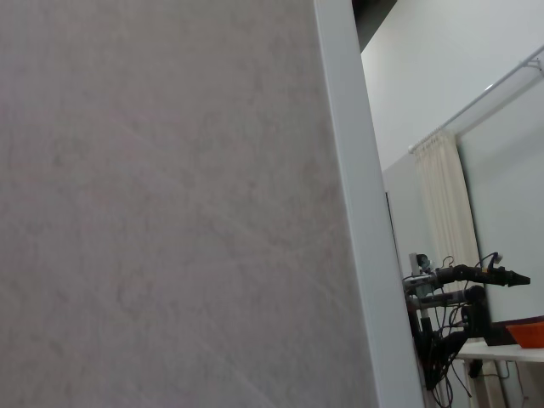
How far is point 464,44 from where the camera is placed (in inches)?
103.73

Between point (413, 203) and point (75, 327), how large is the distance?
2.600 m

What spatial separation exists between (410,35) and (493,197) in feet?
4.137

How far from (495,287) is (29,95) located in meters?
2.339

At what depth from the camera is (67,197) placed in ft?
2.037

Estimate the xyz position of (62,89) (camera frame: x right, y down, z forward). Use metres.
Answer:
(-0.268, -0.144, 0.646)

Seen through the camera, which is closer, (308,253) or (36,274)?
(36,274)

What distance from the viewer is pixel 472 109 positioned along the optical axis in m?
2.538

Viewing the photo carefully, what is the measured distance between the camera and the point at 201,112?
67.4cm

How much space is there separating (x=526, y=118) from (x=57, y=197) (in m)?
2.098

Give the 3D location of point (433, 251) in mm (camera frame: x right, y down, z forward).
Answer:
(837, 247, 2767)

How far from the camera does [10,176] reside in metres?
0.614

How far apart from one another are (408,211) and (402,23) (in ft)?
3.934

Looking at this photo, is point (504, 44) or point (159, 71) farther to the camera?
point (504, 44)

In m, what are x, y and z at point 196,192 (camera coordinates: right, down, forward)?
(-0.102, -0.016, 0.651)

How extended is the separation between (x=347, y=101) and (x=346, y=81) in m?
0.030

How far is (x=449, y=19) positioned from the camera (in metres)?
2.777

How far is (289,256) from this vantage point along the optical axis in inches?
25.89

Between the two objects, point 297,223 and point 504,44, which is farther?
point 504,44

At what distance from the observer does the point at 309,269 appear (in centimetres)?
65.9

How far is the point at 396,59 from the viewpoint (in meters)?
3.310

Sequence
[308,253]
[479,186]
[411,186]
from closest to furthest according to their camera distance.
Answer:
1. [308,253]
2. [479,186]
3. [411,186]

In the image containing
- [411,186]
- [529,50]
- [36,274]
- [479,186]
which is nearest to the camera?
[36,274]
